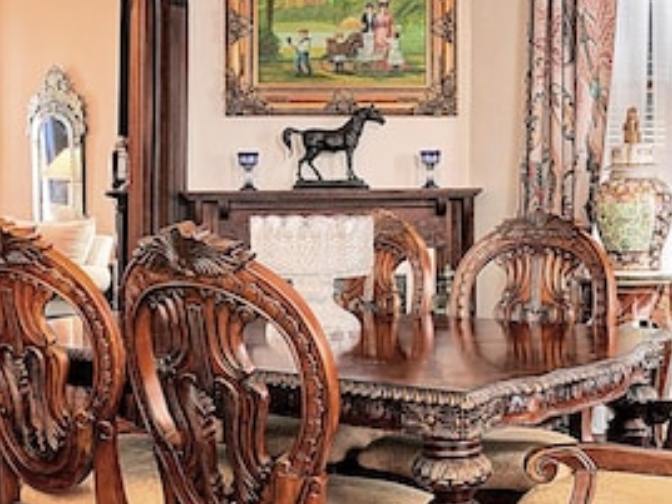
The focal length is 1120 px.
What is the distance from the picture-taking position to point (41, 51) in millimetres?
8647

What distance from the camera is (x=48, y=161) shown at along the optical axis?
853cm

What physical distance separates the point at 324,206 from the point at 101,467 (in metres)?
3.19

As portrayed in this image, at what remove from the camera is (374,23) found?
5591 millimetres

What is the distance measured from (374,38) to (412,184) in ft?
2.47

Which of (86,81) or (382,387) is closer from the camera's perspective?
(382,387)

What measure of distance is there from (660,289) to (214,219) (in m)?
2.14

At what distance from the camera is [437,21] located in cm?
562

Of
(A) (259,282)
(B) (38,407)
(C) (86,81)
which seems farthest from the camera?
(C) (86,81)

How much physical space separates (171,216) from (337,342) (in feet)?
9.32

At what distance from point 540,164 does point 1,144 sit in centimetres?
511

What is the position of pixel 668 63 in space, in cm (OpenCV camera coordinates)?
(153, -87, 506)

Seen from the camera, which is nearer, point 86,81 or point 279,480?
point 279,480

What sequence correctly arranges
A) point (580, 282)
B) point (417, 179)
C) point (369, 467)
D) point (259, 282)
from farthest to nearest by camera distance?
point (417, 179) → point (580, 282) → point (369, 467) → point (259, 282)

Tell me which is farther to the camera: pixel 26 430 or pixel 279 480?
pixel 26 430

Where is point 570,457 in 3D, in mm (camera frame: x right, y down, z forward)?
(431, 377, 2049)

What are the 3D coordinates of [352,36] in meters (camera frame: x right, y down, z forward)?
(0.08, -1.08, 5.60)

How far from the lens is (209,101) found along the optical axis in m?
5.59

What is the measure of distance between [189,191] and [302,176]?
21.7 inches

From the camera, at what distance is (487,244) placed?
3.35 metres

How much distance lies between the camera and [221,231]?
547 cm

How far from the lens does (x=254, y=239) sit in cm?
551

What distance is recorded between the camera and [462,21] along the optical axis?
5.65 metres
